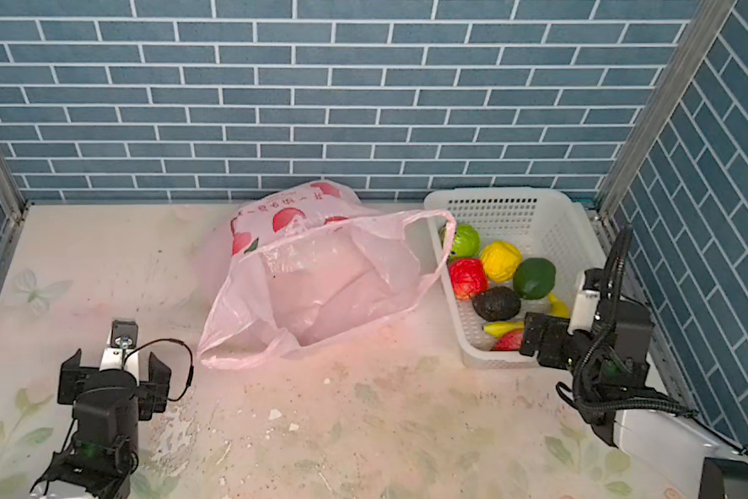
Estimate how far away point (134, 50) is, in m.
1.017
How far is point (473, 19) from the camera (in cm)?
97.8
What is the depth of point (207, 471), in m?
0.896
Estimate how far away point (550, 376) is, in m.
0.990
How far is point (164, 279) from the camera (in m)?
1.121
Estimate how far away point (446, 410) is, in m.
0.965
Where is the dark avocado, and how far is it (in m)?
(497, 304), 1.020 m
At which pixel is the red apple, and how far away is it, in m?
(467, 277), 1.038 m
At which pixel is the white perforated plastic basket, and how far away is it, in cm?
(544, 224), 116.1 cm
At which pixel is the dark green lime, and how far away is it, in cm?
(534, 278), 106.8 cm
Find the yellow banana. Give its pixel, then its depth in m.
(490, 329), 1.017 m
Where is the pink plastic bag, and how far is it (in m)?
(307, 267), 1.133 m
